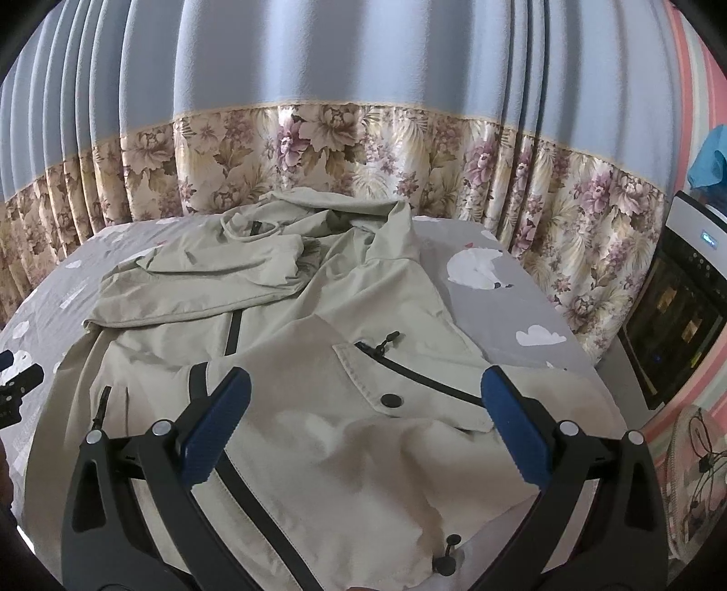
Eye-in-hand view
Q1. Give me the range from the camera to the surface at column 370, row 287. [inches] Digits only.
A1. 11.9

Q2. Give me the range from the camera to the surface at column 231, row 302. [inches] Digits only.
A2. 11.9

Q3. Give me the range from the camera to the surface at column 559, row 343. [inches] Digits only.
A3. 11.3

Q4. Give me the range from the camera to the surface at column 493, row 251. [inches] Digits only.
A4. 18.9

